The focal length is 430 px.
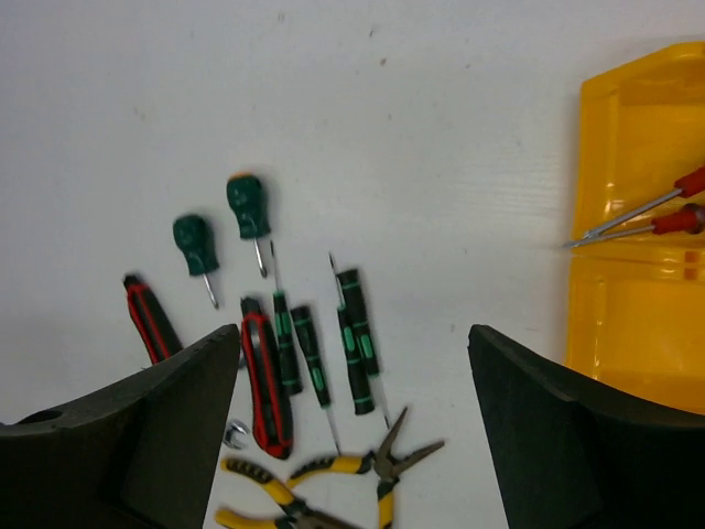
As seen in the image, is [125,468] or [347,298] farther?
[347,298]

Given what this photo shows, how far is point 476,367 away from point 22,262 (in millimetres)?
587

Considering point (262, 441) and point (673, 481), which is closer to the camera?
point (673, 481)

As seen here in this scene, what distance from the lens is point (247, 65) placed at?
1.331 feet

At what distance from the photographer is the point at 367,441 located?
399 millimetres

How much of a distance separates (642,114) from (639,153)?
0.089 feet

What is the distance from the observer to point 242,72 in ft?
1.34

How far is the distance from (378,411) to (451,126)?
0.26m

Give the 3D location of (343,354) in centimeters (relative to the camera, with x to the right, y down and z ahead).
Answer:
(-1.4, 8.0, 39.9)

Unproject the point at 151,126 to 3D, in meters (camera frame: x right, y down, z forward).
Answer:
(-0.214, -0.146, 0.445)

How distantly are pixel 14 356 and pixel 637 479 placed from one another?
67.6cm

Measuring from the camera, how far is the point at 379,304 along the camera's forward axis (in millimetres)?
385

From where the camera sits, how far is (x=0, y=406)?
0.56 meters

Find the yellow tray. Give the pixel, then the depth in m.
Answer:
(633, 320), 0.319 m

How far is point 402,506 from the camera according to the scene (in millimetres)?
393

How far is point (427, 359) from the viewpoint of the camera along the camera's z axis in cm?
37.5

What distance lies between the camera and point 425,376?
377mm

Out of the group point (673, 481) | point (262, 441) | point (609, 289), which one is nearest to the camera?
point (673, 481)
